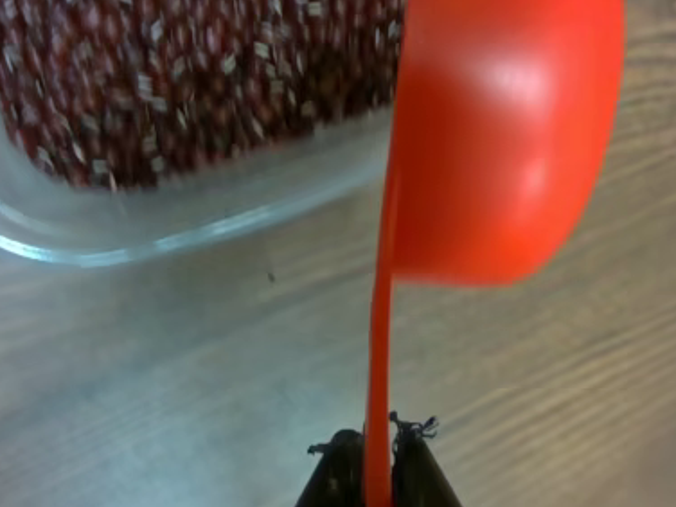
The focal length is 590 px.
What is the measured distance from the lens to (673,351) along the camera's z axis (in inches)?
12.99

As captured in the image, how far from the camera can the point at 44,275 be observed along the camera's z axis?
0.740 feet

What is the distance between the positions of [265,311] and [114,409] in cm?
7.1

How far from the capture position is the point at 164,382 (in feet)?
0.82

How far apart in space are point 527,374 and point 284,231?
0.504 feet

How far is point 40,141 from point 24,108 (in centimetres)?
1.0

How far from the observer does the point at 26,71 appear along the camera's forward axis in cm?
18.1

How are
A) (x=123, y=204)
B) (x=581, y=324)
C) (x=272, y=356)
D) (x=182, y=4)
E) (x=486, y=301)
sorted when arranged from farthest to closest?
(x=581, y=324) → (x=486, y=301) → (x=272, y=356) → (x=123, y=204) → (x=182, y=4)

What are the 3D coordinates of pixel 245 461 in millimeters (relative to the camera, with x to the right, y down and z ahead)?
(-41, 94, 269)

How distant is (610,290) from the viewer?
304 millimetres

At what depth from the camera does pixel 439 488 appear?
7.1 cm

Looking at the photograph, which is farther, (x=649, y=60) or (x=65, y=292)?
(x=649, y=60)

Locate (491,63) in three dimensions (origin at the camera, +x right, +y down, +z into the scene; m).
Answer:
(0.025, -0.031, 0.093)

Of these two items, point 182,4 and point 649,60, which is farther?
point 649,60

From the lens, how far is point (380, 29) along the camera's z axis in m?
0.20

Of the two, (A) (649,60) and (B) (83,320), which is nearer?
(B) (83,320)

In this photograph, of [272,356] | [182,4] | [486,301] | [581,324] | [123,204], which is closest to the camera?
[182,4]

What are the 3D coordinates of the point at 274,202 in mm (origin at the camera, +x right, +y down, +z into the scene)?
(-25, -21, 242)

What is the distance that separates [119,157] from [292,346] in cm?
11.1

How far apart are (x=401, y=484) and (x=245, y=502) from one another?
22.5cm

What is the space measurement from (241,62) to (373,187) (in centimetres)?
8.4

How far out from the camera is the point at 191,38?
7.39 inches

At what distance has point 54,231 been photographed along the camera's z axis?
222mm
